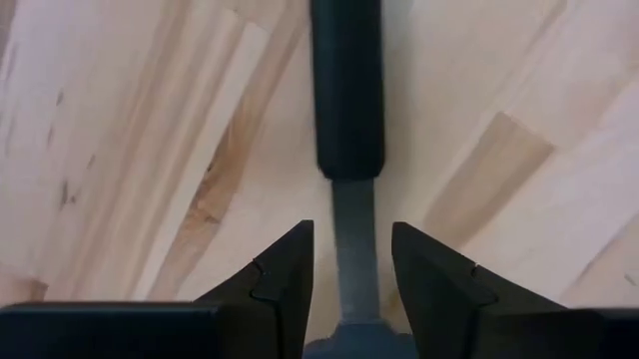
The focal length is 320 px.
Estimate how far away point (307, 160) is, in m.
0.143
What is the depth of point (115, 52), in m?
0.128
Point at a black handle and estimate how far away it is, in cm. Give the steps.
Location: (346, 19)
Edges: (315, 90), (383, 88)
Size in the image = √((383 - 315)² + (90 - 88)²) = 68 px
Physical size ≈ 2.5 cm
Distance from the camera = focal length × physical size / size in the image = 320 × 2.5 / 68 = 11.8 cm
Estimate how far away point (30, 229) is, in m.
0.154
